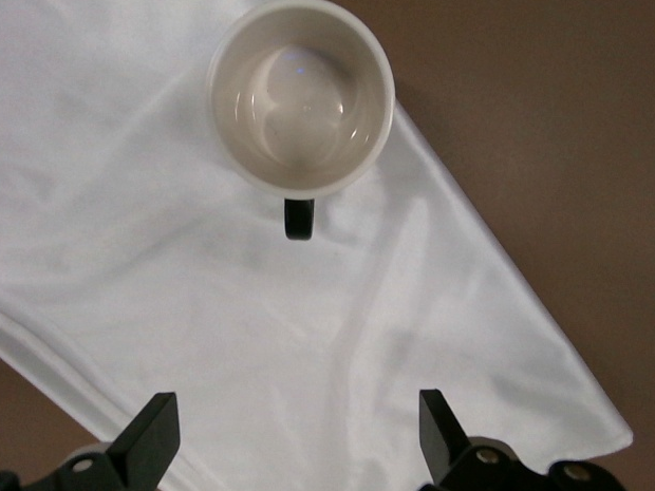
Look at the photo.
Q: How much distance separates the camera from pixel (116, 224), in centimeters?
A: 30.0 cm
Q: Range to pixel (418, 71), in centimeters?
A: 27.8 cm
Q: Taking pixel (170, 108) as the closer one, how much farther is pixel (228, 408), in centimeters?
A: 6.2 cm
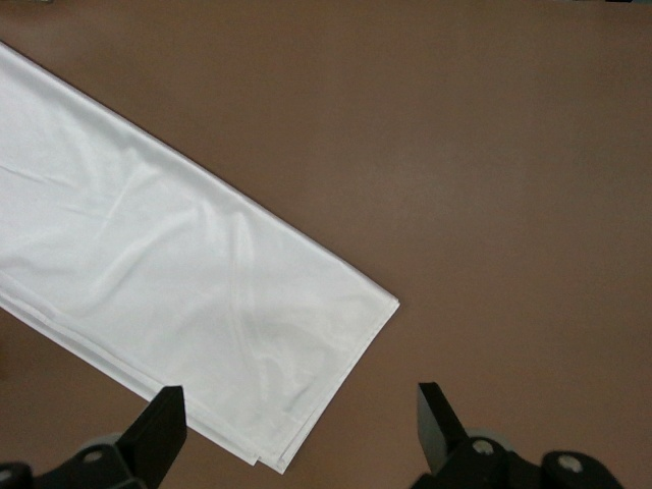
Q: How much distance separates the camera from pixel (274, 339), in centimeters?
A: 61.4 cm
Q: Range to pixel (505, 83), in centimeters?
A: 59.0 cm
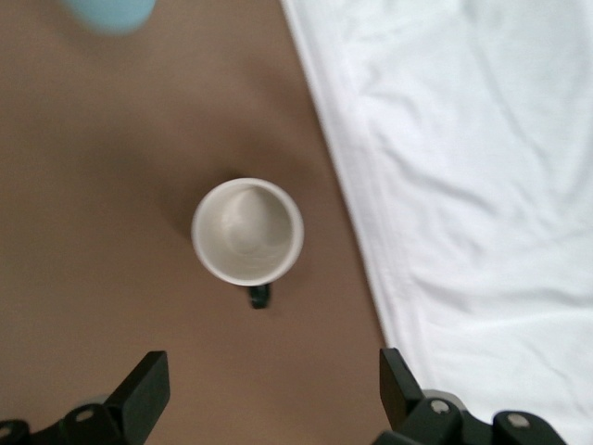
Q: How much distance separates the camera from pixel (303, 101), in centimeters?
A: 38.3 cm
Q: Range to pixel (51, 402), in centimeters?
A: 39.9 cm
